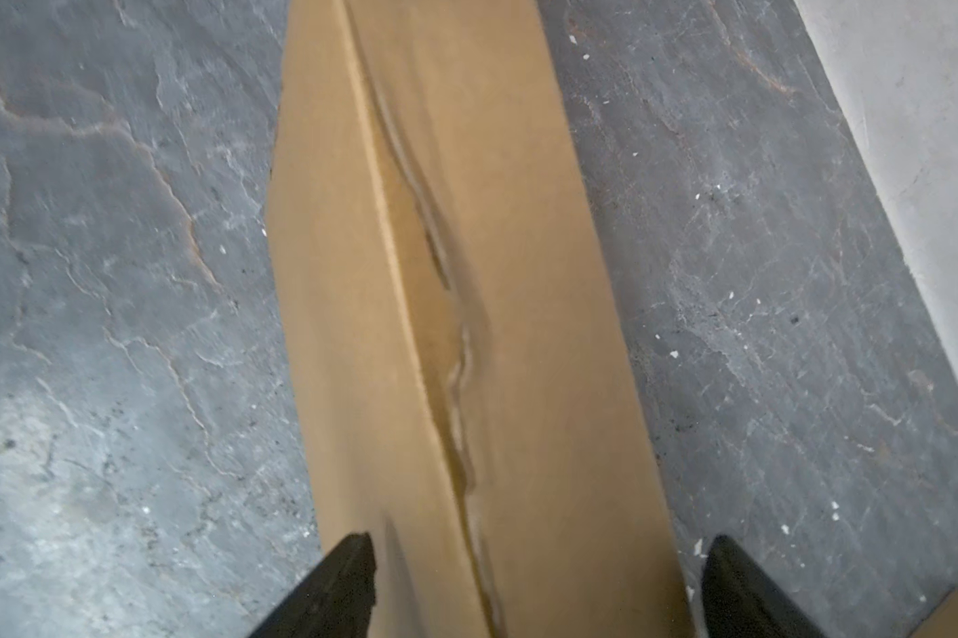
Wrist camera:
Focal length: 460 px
Relative to where the gripper currently aims, the box at (476, 442) lies 1.0 centimetres left and 3.1 centimetres up.
The box at (476, 442) appears at a camera distance of 7.8 centimetres.
